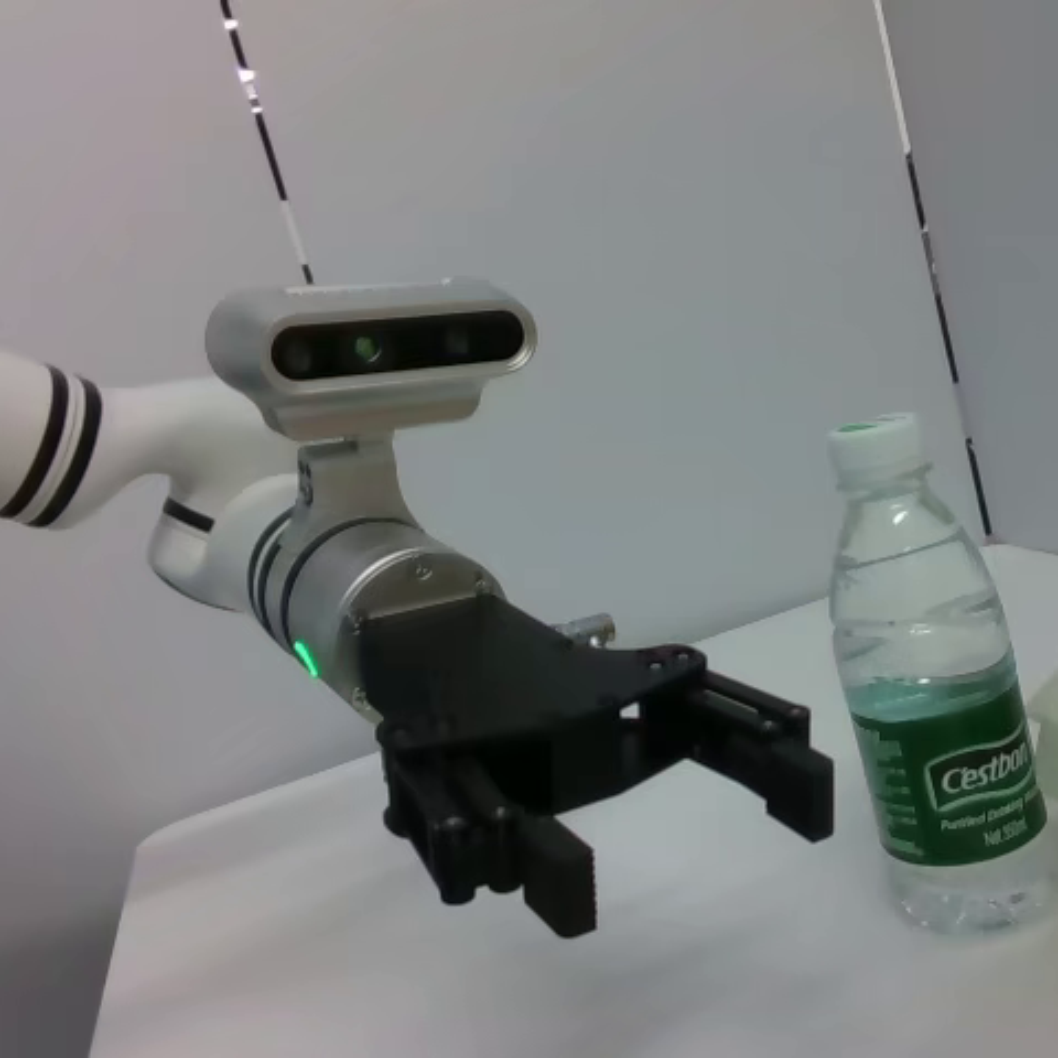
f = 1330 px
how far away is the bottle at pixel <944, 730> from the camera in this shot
44.1 centimetres.
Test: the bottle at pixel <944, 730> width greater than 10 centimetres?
no
